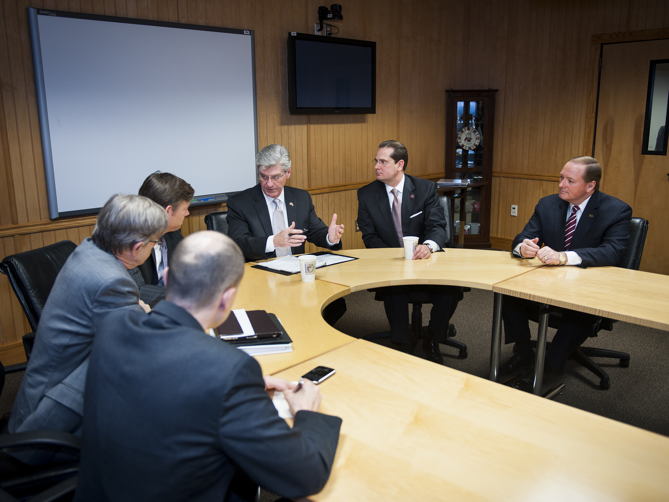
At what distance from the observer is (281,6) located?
4.62 meters

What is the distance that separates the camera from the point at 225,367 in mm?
1104

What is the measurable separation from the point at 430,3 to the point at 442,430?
5634 millimetres

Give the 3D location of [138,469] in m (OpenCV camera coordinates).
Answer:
(-0.41, 0.45, 1.13)

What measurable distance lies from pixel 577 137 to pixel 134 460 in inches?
230

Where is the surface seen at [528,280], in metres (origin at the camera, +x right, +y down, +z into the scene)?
(0.96, 0.14, 2.67)

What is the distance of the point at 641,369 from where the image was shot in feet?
11.4

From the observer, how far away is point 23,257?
227cm

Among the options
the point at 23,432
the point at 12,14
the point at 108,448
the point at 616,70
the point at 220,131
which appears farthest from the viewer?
the point at 616,70

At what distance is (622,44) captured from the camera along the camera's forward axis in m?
5.42

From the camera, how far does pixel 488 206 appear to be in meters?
6.53

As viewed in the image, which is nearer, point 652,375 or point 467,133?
point 652,375

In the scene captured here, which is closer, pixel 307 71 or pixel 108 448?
pixel 108 448

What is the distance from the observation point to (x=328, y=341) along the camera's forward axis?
2031mm

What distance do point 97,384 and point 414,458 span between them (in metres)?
0.76

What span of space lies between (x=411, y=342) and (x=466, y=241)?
305cm

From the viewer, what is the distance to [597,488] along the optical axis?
123 cm

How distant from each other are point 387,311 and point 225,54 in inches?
94.9

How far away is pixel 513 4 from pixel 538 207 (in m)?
3.77

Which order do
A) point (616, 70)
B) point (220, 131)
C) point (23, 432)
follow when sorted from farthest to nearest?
point (616, 70) → point (220, 131) → point (23, 432)

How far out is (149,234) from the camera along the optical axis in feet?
5.86

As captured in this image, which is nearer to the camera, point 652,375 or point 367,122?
point 652,375

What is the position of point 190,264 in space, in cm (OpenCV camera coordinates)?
(-32, 3, 122)
